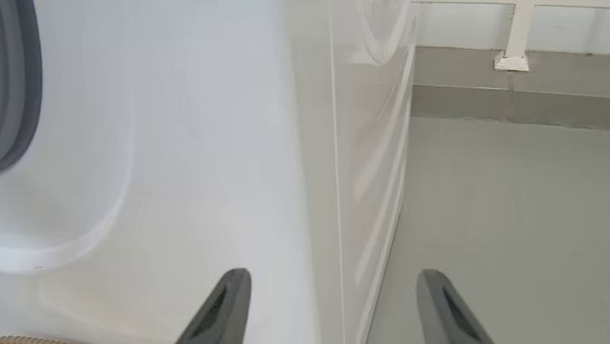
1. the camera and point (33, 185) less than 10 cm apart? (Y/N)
N
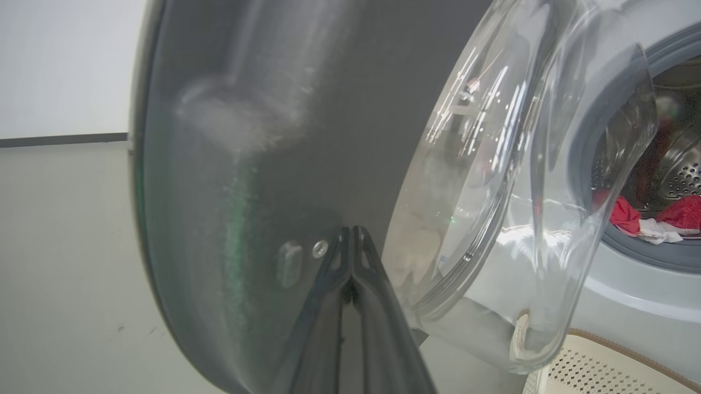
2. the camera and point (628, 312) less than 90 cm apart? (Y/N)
Y
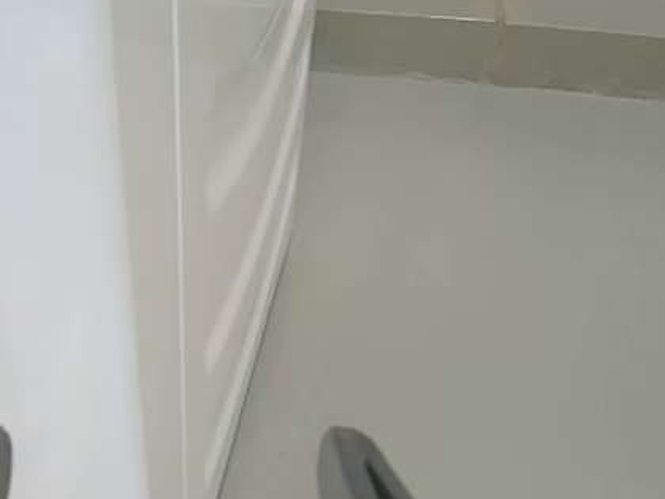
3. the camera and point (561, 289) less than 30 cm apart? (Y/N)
N
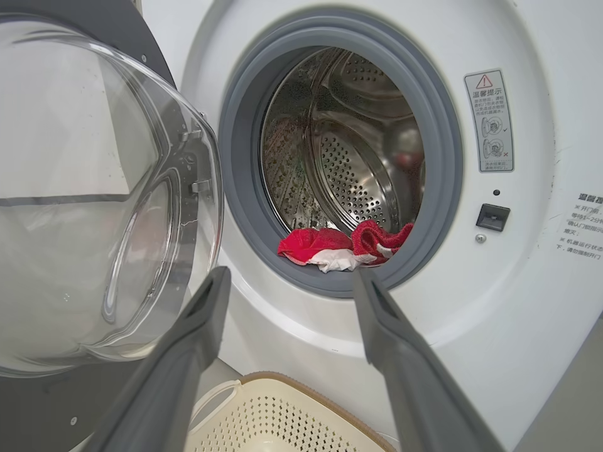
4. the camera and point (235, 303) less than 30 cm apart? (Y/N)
N
